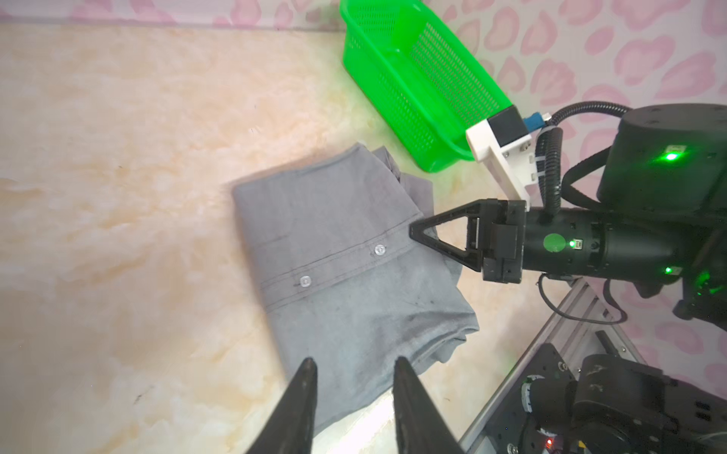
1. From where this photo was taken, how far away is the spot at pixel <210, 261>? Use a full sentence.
The range from the camera to the spot at pixel <210, 261> is 11.7 inches.
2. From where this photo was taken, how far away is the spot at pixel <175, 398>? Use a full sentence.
By my estimate, the spot at pixel <175, 398> is 9.5 inches from the camera.
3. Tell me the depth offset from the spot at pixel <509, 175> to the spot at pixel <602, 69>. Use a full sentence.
The spot at pixel <602, 69> is farther from the camera than the spot at pixel <509, 175> by 8.3 inches.
